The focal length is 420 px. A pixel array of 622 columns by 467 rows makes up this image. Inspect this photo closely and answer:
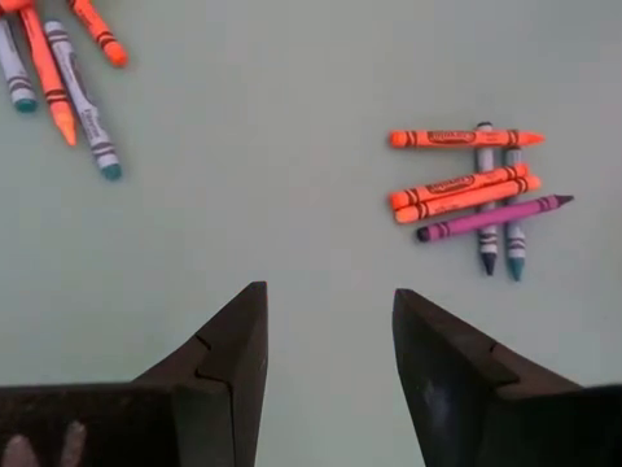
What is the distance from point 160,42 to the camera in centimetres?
21.6

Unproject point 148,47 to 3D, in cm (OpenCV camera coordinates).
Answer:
(-8.5, -9.7, 21.4)

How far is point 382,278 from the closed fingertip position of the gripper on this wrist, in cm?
11.9

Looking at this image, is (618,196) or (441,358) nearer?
(441,358)

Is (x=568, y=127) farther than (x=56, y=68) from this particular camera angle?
Yes

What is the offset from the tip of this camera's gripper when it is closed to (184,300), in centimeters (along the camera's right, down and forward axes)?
(-6.5, 1.2, 8.4)

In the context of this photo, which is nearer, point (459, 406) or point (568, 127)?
point (459, 406)

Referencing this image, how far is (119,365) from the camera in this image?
0.18m

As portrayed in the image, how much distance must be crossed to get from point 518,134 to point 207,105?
0.583ft

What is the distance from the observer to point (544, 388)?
0.210ft

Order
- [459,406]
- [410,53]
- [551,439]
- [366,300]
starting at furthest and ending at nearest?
[410,53] → [366,300] → [459,406] → [551,439]

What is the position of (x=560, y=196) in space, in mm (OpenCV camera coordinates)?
(141, -21, 242)

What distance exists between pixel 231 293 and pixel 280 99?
0.355 ft

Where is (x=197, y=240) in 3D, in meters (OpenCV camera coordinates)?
(-0.055, 0.003, 0.201)

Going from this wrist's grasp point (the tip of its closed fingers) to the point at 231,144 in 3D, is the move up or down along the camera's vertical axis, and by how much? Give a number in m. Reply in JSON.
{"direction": "up", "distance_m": 0.065}

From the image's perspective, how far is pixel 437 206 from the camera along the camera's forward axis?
0.23 m

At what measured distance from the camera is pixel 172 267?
19.5 centimetres

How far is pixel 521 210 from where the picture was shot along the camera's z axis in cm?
23.7

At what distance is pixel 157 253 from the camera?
0.19 meters

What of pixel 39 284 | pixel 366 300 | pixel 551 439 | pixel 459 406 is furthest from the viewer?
pixel 366 300

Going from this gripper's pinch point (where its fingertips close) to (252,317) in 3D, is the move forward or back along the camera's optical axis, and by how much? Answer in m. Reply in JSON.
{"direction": "back", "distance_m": 0.026}

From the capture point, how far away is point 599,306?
0.26 m

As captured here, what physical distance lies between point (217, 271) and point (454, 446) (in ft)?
0.47

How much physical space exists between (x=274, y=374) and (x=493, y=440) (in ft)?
0.48

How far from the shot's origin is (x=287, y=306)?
20.6cm

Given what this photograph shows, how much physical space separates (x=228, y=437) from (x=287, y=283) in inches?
5.76

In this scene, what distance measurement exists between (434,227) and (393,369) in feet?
0.25
